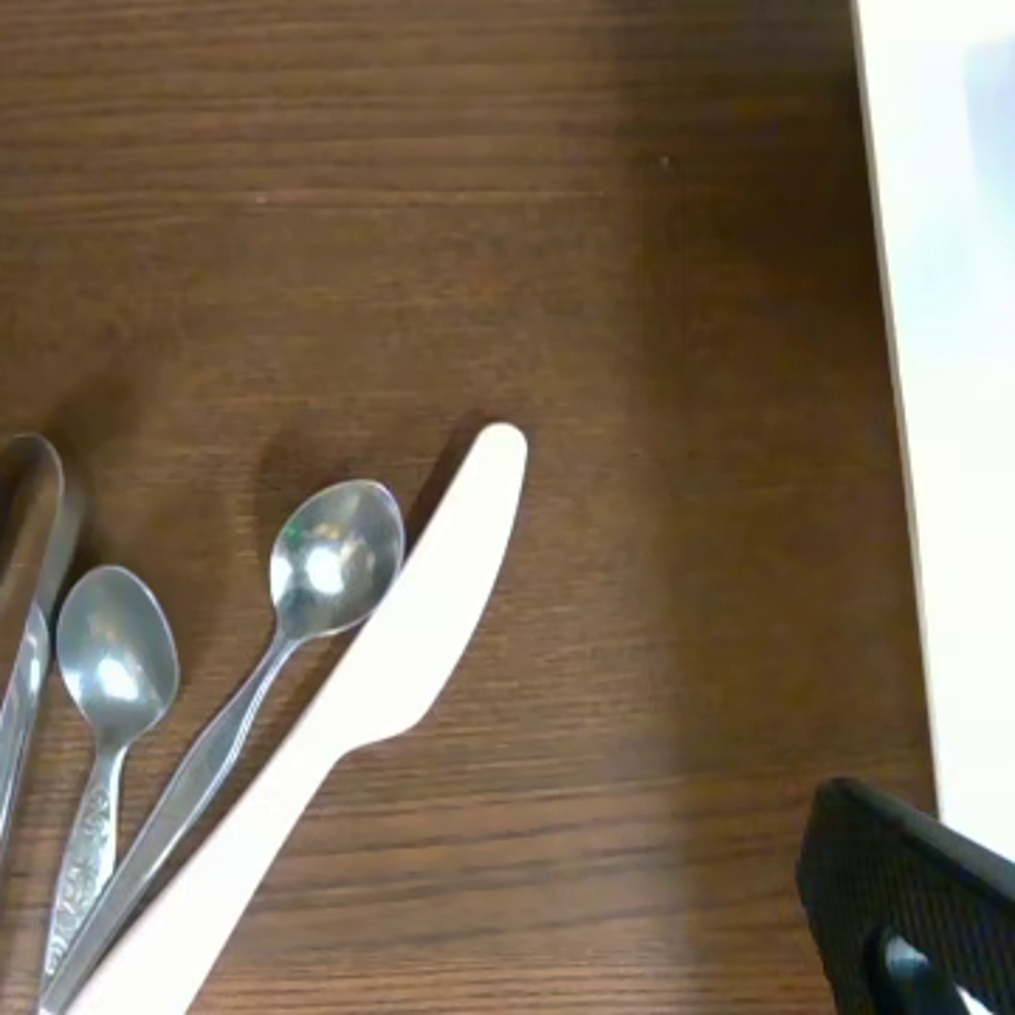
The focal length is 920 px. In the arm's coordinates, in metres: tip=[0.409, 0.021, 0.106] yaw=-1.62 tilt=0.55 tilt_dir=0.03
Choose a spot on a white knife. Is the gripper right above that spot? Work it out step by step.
White knife: at (382, 689)
Going straight down, the gripper lands at: (392, 706)
Gap right in the picture ~ -0.002 m
Gap up in the picture ~ 0.004 m
Picture right, in the arm's axes = (cos(yaw), sin(yaw)) = (cos(-1.62), sin(-1.62)) = (-0.049, -0.999)
Picture up, in the arm's axes = (-sin(yaw), cos(yaw)) = (0.999, -0.049)
Move = gap right * picture right + gap up * picture up = -0.002 * (-0.049, -0.999) + 0.004 * (0.999, -0.049) = (0.004, 0.002) m
New position = tip + move = (0.409, 0.021) + (0.004, 0.002) = (0.413, 0.023) m
Length of the move = sqrt(0.004**2 + 0.002**2) = 0.004 m
Lined up (within 0.02 m)? 0.004 < 0.02, so yes
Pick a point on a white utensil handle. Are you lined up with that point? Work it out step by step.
White utensil handle: at (156, 968)
Going straight down, the gripper lands at: (392, 706)
Gap right in the picture ~ -0.052 m
Gap up in the picture ~ -0.058 m
Picture right, in the arm's axes = (cos(yaw), sin(yaw)) = (cos(-1.62), sin(-1.62)) = (-0.049, -0.999)
Picture up, in the arm's axes = (-sin(yaw), cos(yaw)) = (0.999, -0.049)
Move = gap right * picture right + gap up * picture up = -0.052 * (-0.049, -0.999) + (-0.058) * (0.999, -0.049) = (-0.055, 0.055) m
New position = tip + move = (0.409, 0.021) + (-0.055, 0.055) = (0.354, 0.076) m
Length of the move = sqrt((-0.055)**2 + 0.055**2) = 0.078 m
Lined up (within 0.02 m)? 0.078 >= 0.02, so no
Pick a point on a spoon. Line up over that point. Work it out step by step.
Spoon: at (111, 638)
Going straight down, the gripper lands at: (392, 706)
Gap right in the picture ~ -0.059 m
Gap up in the picture ~ 0.016 m
Picture right, in the arm's axes = (cos(yaw), sin(yaw)) = (cos(-1.62), sin(-1.62)) = (-0.049, -0.999)
Picture up, in the arm's axes = (-sin(yaw), cos(yaw)) = (0.999, -0.049)
Move = gap right * picture right + gap up * picture up = -0.059 * (-0.049, -0.999) + 0.016 * (0.999, -0.049) = (0.019, 0.058) m
New position = tip + move = (0.409, 0.021) + (0.019, 0.058) = (0.428, 0.079) m
Length of the move = sqrt(0.019**2 + 0.058**2) = 0.061 m
Already lined up (within 0.02 m)? 0.061 >= 0.02, so no
